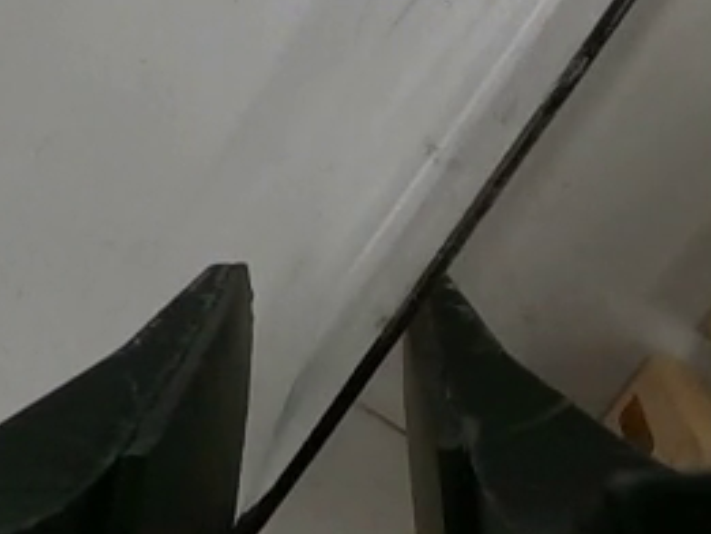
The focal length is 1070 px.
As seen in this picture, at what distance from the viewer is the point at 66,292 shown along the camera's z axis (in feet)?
0.66

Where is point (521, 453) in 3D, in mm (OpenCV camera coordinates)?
(13, 14, 83)

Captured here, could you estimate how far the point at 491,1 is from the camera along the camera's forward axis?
6.78 inches

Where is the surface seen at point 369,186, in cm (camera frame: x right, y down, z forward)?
(0.2, -1.4, 18.4)

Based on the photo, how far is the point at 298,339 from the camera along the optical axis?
19.3cm

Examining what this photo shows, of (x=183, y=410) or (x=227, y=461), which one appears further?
(x=227, y=461)

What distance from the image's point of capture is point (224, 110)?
0.19 metres

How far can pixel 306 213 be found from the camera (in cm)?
18.8

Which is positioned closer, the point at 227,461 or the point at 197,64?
the point at 227,461

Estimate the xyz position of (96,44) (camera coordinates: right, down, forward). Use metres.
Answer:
(-0.047, -0.040, 0.190)

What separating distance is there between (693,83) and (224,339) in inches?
3.54

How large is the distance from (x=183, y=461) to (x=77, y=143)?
110mm

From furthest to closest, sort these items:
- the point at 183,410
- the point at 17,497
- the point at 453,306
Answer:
the point at 453,306 → the point at 183,410 → the point at 17,497

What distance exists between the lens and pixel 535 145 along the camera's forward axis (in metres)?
0.18

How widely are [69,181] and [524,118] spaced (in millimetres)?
84

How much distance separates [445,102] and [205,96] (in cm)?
4.3

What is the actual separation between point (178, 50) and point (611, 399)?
96 mm

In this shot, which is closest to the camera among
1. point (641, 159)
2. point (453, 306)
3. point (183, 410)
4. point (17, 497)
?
point (17, 497)

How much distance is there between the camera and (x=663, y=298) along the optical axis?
17.7 cm

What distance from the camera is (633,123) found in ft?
0.56

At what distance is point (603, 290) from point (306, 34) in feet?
0.22

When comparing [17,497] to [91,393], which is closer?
[17,497]

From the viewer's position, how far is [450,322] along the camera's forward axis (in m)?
0.12
